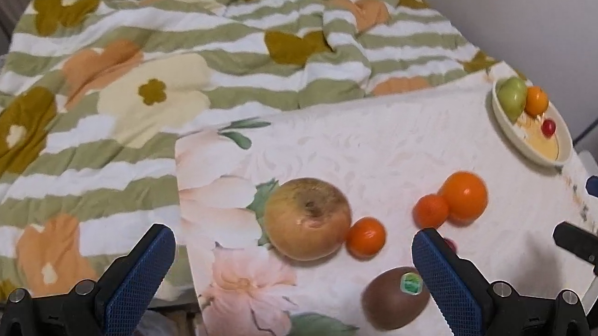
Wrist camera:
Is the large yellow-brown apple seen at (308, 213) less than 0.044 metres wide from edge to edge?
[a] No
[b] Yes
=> a
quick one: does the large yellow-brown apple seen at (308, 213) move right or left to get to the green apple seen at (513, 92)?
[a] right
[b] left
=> a
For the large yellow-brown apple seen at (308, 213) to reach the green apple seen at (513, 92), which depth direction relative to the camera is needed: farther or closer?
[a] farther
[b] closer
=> a
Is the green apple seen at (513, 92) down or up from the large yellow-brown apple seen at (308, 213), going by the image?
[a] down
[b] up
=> b
